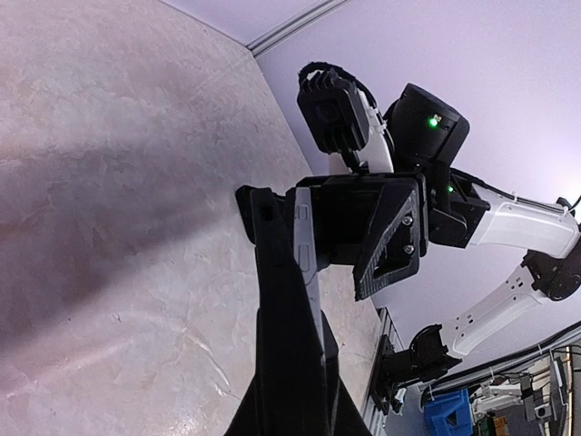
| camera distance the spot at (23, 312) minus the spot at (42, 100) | -5.3 cm |
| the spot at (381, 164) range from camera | 23.0 cm |
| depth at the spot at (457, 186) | 29.1 cm |
